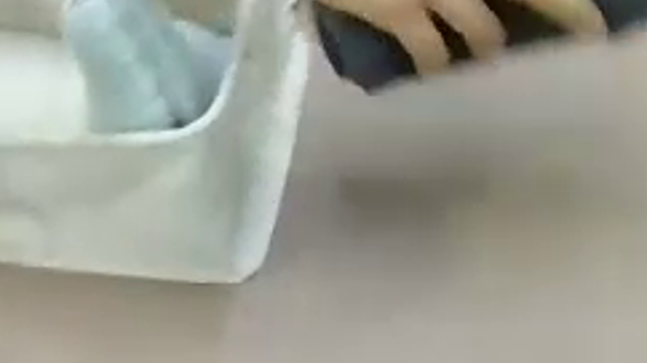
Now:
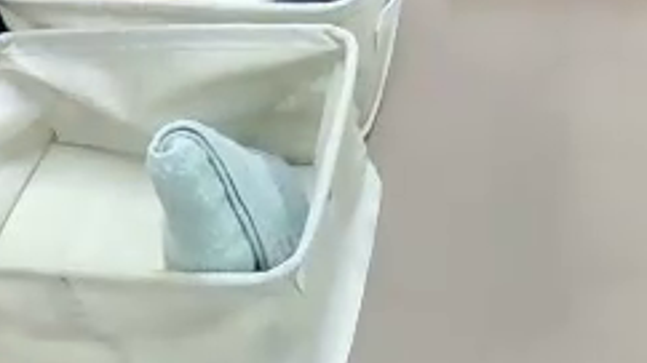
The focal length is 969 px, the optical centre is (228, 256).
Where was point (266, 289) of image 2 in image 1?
[184, 146]
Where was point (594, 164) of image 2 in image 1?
hidden
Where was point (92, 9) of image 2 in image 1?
out of view
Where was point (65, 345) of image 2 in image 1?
out of view
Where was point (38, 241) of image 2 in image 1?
out of view
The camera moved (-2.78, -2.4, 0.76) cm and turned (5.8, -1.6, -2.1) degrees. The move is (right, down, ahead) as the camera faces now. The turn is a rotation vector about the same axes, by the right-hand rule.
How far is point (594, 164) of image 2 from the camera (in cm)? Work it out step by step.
Match in image 1: hidden, so can't triangulate
Depth by eye ≈ 68.1 cm
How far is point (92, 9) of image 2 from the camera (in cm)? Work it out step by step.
Match in image 1: out of view, so can't triangulate
Depth by eye ≈ 66.4 cm
